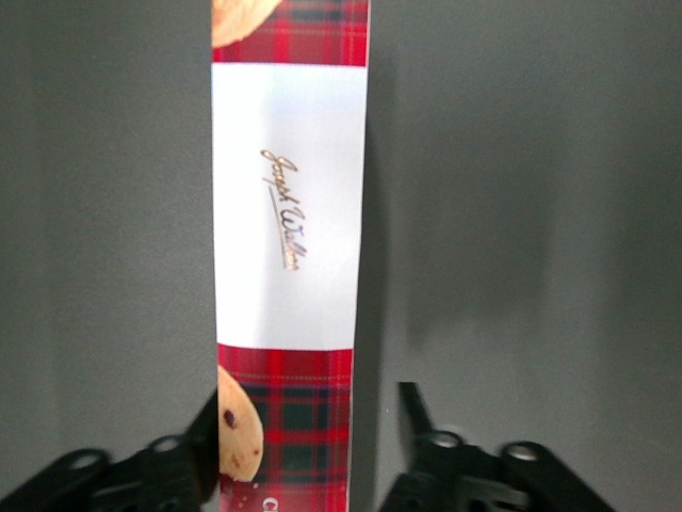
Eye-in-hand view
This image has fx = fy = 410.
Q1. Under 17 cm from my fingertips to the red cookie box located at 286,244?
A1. yes

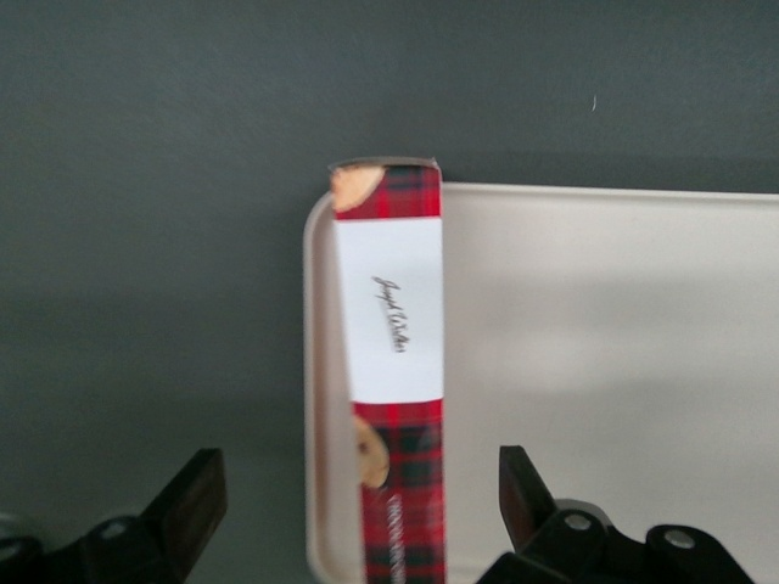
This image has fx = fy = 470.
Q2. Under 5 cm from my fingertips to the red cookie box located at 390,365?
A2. yes

